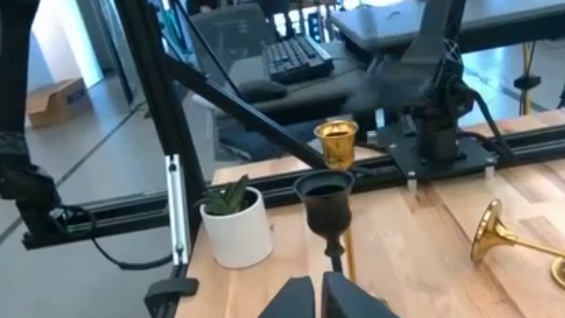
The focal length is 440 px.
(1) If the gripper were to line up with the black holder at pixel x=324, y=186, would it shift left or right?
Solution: Right
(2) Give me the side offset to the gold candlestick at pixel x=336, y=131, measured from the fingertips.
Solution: 3.4 centimeters to the right
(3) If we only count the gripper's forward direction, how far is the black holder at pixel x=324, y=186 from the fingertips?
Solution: Around 13.0 centimeters
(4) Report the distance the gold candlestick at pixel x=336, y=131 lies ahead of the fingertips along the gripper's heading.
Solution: Around 23.6 centimeters
